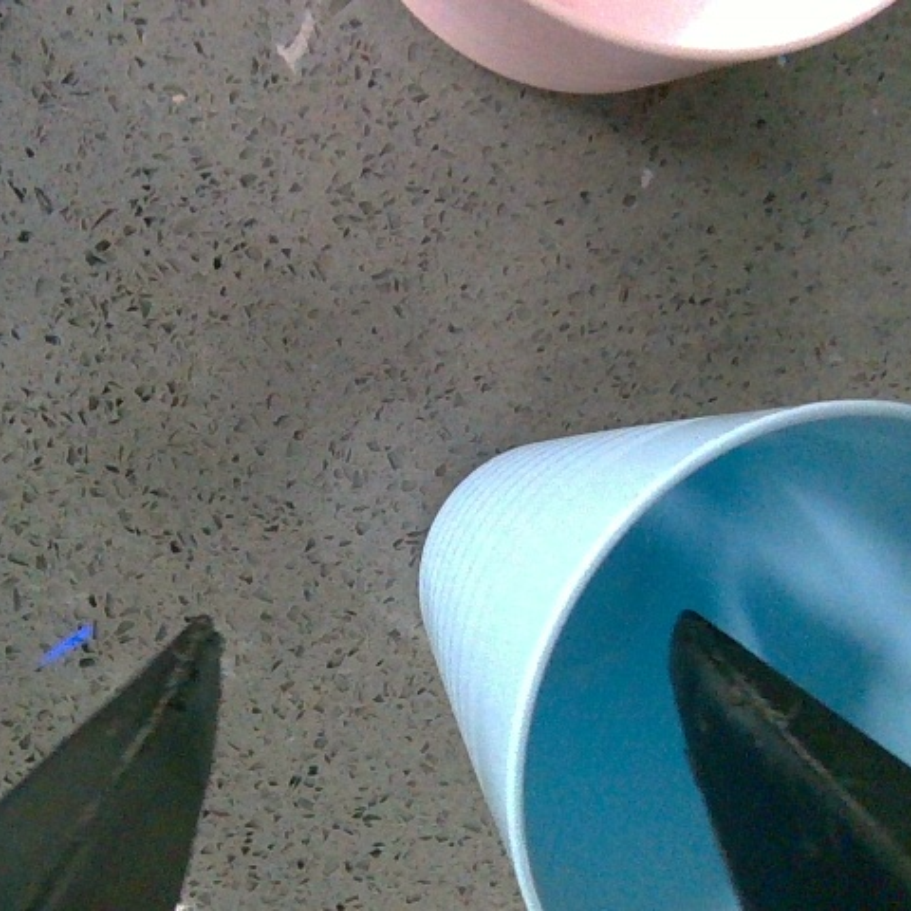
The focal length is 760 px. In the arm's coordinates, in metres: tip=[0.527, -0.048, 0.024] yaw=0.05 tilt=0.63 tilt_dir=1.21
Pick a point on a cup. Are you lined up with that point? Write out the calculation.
Cup: at (822, 530)
Spot straight below the gripper: (444, 633)
Gap right in the image ~ 0.063 m
Gap up in the image ~ 0.014 m
Image right, in the arm's axes = (cos(yaw), sin(yaw)) = (cos(0.05), sin(0.05)) = (0.999, 0.050)
Image up, in the arm's axes = (-sin(yaw), cos(yaw)) = (-0.050, 0.999)
Move = gap right * image right + gap up * image up = 0.063 * (0.999, 0.050) + 0.014 * (-0.050, 0.999) = (0.062, 0.017) m
New position = tip + move = (0.527, -0.048) + (0.062, 0.017) = (0.589, -0.031) m
Length of the move = sqrt(0.062**2 + 0.017**2) = 0.064 m
Lined up (within 0.02 m)? 0.064 >= 0.02, so no
